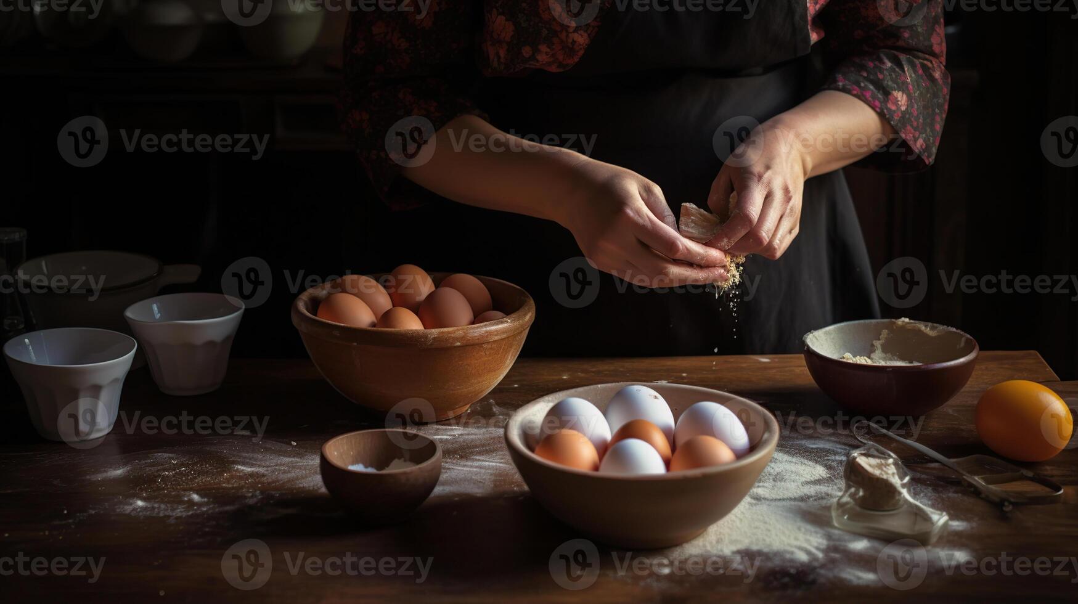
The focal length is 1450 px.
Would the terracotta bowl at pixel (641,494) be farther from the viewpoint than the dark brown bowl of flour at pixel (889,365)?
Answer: No.
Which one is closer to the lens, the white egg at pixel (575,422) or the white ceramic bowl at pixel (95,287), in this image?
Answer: The white egg.
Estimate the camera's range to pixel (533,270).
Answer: 145.8 centimeters.
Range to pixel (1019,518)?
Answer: 103.5 centimeters.
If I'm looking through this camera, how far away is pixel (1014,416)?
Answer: 111.4 centimeters.
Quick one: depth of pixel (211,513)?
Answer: 105.3 centimeters.
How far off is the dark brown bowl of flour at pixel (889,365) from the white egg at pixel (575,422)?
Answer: 30.0 centimeters.
